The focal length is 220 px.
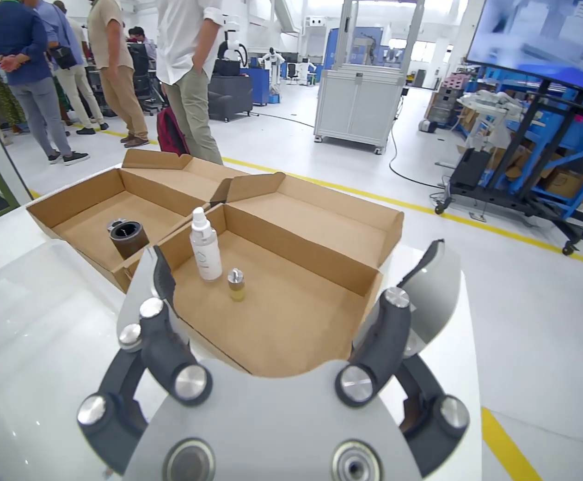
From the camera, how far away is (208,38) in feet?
3.620

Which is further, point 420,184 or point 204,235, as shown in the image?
point 420,184

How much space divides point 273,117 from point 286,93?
7.662ft

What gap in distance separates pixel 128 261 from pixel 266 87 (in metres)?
5.087

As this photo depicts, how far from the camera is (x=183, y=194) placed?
1.523ft

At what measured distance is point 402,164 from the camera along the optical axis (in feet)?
8.181

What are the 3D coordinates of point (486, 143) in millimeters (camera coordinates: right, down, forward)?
(1717, -853, 1876)

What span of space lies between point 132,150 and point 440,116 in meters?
4.951

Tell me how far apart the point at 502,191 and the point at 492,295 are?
1.103m

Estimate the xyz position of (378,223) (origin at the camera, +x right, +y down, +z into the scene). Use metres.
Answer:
(0.202, -0.039, 0.531)

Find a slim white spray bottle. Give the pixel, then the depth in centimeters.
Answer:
(206, 253), 33.7 centimeters

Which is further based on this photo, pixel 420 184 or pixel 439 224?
pixel 420 184

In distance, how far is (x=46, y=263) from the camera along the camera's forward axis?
0.296 meters

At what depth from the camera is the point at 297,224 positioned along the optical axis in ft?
1.426

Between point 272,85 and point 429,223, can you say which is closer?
point 429,223

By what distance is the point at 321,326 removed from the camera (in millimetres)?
340

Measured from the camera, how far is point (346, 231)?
1.524ft

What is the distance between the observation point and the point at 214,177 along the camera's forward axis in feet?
2.201

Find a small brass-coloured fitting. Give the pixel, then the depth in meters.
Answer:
[236, 285], 0.337 meters
